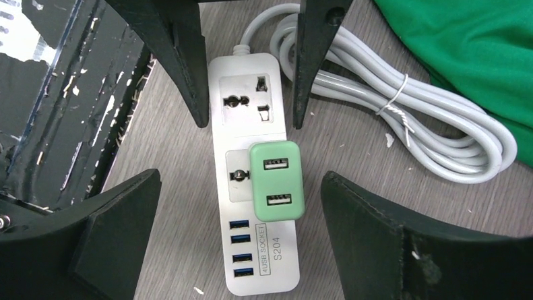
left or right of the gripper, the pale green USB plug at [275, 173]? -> Right.
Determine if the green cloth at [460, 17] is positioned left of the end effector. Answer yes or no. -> No.
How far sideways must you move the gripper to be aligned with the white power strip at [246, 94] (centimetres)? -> 0.5 cm right.
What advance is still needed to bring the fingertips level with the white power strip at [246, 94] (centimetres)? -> 6.6 cm.
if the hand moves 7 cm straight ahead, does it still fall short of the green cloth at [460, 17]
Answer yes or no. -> Yes.
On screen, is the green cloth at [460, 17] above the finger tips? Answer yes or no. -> Yes.
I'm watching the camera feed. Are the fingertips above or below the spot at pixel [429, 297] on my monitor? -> Above.
